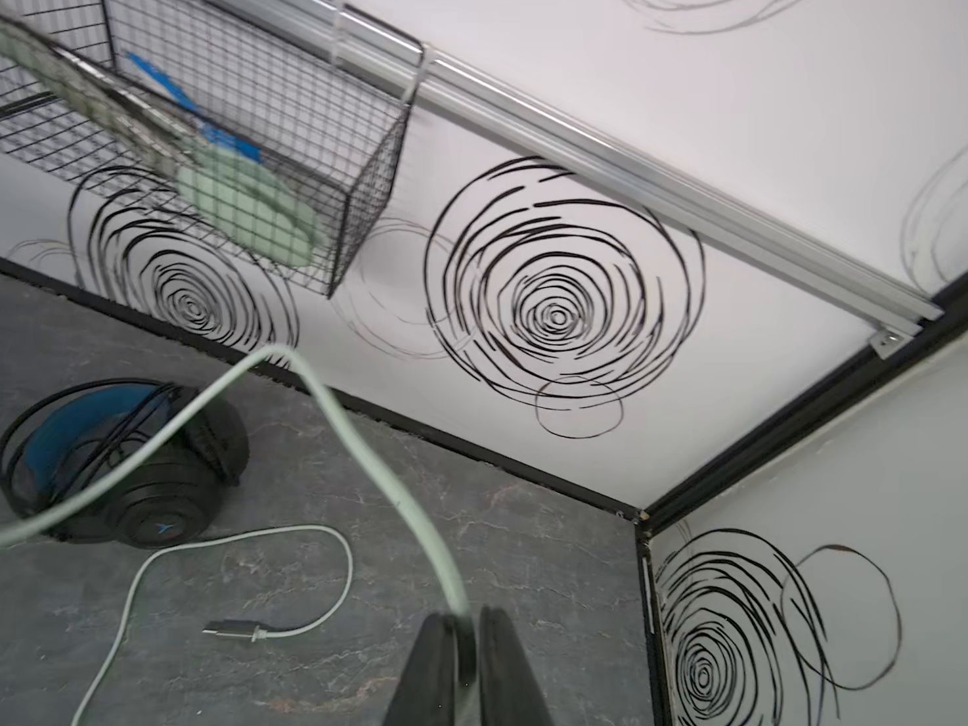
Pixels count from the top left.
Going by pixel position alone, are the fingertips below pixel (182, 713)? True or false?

False.

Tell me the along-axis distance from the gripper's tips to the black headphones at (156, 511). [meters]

Roughly 0.252 meters.

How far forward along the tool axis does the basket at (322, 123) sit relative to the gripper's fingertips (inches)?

Roughly 15.8 inches.

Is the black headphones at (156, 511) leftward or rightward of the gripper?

Left, as far as I can tell.

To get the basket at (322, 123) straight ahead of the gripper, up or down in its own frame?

In the end effector's frame, the vertical direction toward the basket at (322, 123) is up.

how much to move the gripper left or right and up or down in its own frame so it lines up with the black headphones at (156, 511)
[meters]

Move the gripper 0.279 meters left and 0.196 meters down.

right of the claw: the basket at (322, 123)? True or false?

False.

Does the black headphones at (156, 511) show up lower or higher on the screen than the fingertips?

In the photo, the black headphones at (156, 511) appears higher than the fingertips.

